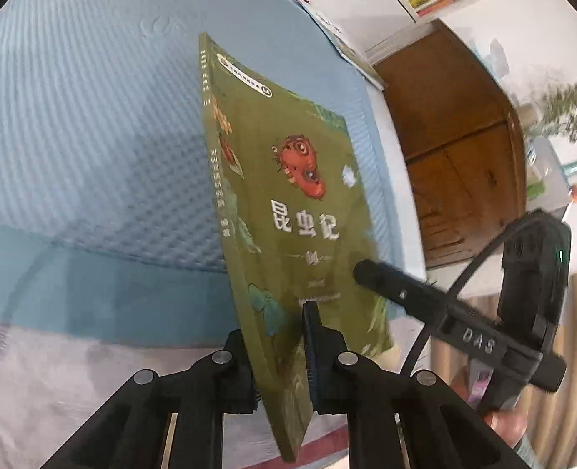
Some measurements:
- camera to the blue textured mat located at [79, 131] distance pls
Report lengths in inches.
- Its depth is about 3.3 in.
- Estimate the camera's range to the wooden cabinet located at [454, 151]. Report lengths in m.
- 0.383 m.
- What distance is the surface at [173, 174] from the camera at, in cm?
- Depth: 11.5 cm.
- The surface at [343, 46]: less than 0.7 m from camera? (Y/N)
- Y
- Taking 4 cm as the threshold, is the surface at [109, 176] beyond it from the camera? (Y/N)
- Y
